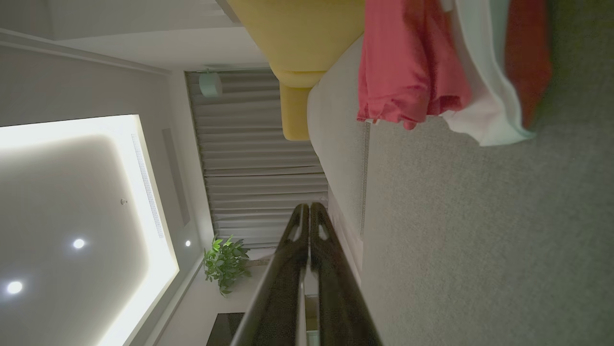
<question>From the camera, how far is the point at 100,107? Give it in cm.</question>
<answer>around 220.3 centimetres</answer>
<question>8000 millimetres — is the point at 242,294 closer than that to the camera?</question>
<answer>yes</answer>
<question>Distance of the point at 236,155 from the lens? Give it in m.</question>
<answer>around 3.754 metres</answer>
